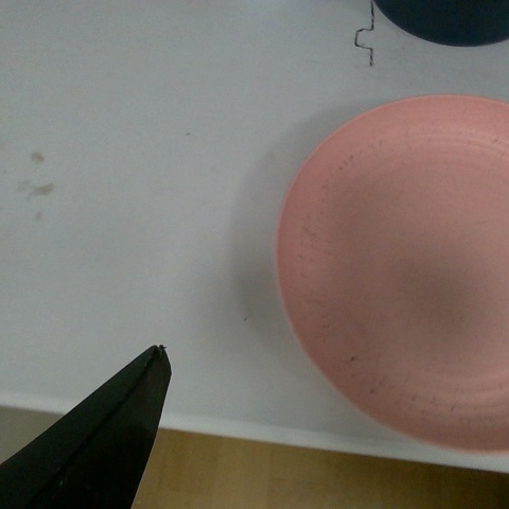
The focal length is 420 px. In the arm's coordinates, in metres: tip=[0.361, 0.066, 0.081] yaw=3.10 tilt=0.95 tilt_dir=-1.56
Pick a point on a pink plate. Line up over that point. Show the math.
Pink plate: at (459, 270)
Going straight down, the gripper lands at: (318, 409)
Offset right in the picture ≈ 0.091 m
Offset up in the picture ≈ 0.085 m
Picture right, in the arm's axes = (cos(yaw), sin(yaw)) = (cos(3.10), sin(3.10)) = (-0.999, 0.042)
Picture up, in the arm's axes = (-sin(yaw), cos(yaw)) = (-0.042, -0.999)
Move = offset right × picture right + offset up × picture up = 0.091 × (-0.999, 0.042) + 0.085 × (-0.042, -0.999) = (-0.094, -0.081) m
Target = tip + move = (0.361, 0.066) + (-0.094, -0.081) = (0.267, -0.015) m
Distance to move = √((-0.094)² + (-0.081)²) = 0.124 m
Lined up before the move (within 0.02 m)? 0.124 ≥ 0.02, so no
